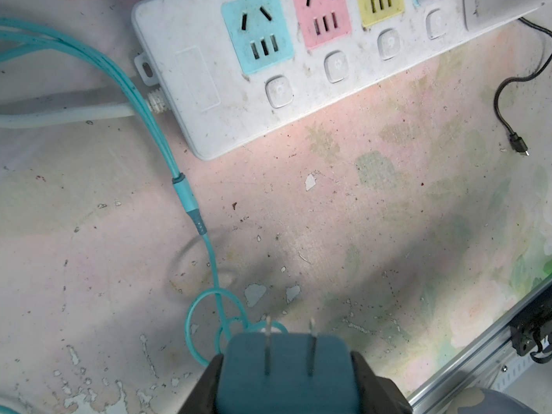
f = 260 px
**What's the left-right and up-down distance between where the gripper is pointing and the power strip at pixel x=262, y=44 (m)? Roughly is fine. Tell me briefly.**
About 0.01 meters left and 0.10 meters up.

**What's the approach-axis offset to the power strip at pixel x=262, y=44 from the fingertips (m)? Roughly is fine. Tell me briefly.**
The power strip at pixel x=262, y=44: 0.11 meters.

